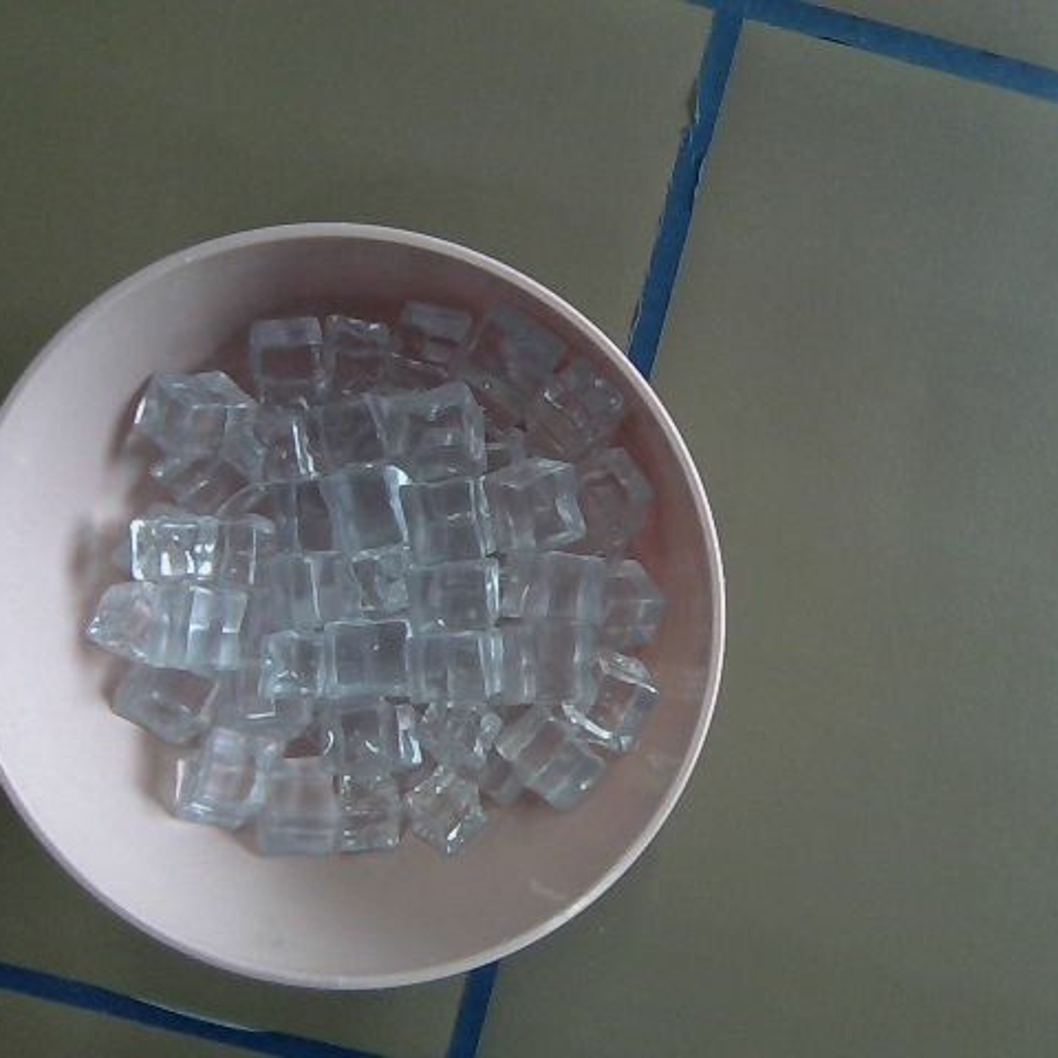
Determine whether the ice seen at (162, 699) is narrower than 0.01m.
no
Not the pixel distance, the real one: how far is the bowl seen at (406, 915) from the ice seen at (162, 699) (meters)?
Around 0.099m, point to point.
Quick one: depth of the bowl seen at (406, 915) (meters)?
That's 0.305m.
